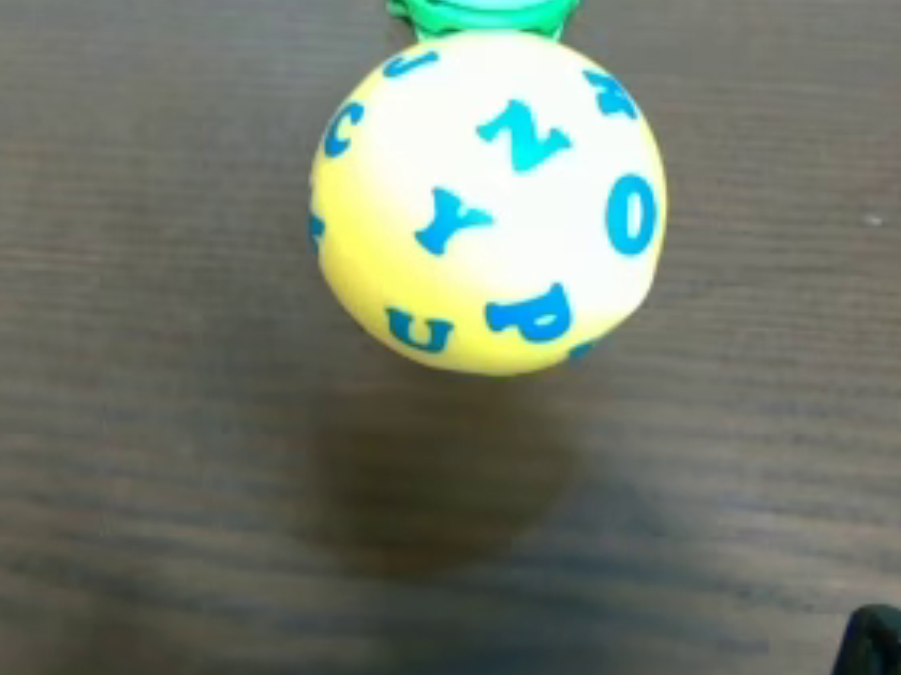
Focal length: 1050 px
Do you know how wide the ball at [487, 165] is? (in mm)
Best guess: 60 mm.
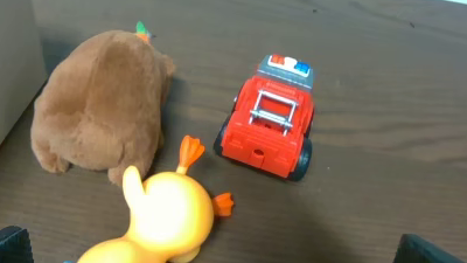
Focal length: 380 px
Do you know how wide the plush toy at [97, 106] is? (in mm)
Best guess: 75 mm.
